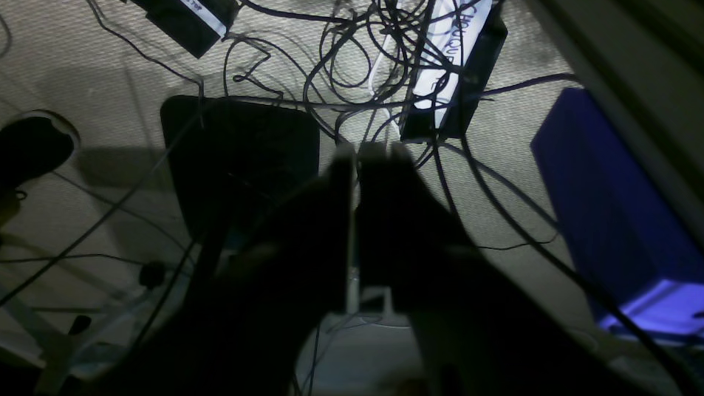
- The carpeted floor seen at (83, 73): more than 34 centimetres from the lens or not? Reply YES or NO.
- YES
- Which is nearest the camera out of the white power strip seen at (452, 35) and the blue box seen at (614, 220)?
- the blue box
